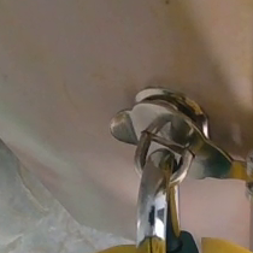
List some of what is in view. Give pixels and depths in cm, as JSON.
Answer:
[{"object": "hasp", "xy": [184, 129], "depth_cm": 7.8}]

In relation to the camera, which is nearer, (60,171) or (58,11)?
(58,11)

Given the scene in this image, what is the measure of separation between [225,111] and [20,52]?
1.54 inches

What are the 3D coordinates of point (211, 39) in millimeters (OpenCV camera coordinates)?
(11, -12, 61)

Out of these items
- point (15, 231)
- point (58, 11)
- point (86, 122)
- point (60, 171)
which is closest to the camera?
point (58, 11)

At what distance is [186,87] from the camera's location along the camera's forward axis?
2.89 inches

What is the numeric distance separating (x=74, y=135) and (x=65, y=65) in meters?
0.029

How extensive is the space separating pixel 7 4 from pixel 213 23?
3.5 cm

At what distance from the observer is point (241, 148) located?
0.082 meters

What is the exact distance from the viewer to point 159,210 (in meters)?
0.074

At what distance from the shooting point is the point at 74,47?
0.255ft

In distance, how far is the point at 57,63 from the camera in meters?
0.085

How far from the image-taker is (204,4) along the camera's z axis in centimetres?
5.6

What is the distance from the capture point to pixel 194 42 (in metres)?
0.064

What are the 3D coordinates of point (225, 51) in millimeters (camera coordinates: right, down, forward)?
(13, -10, 62)

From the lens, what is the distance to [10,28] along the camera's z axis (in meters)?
0.081

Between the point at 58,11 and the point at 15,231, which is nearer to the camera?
the point at 58,11
